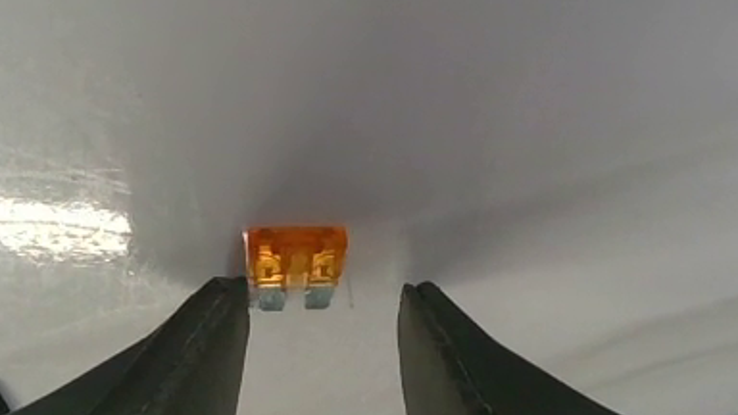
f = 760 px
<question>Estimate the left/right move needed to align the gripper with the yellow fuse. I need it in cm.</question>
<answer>left 0.4 cm</answer>
